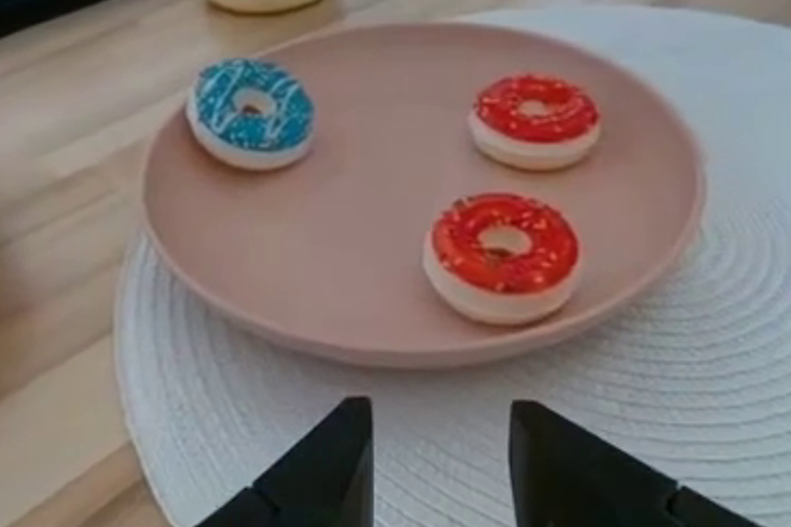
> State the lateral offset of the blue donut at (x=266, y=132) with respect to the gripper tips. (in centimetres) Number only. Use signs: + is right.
-5.4
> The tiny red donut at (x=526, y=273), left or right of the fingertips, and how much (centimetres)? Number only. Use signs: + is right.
3.3
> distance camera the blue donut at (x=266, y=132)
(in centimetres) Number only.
26.5
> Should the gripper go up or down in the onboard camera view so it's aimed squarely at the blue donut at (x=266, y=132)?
up
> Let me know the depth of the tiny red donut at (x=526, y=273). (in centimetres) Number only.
21.1
